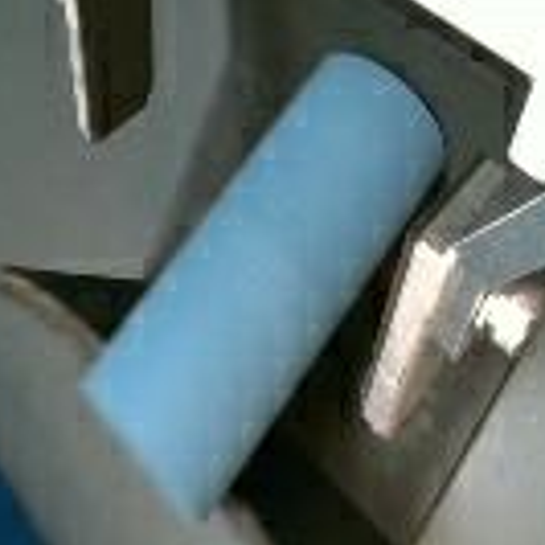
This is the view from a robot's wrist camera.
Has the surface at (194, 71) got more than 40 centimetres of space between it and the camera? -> Nope
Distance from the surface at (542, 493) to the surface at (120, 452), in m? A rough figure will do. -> They're about 0.15 metres apart.
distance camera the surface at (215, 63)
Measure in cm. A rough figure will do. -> Maybe 24 centimetres.
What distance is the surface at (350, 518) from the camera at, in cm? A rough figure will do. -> Roughly 19 centimetres.
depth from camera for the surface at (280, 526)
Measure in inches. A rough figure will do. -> Maybe 6 inches.
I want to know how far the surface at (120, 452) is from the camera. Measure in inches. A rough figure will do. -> The surface at (120, 452) sits about 10 inches away.
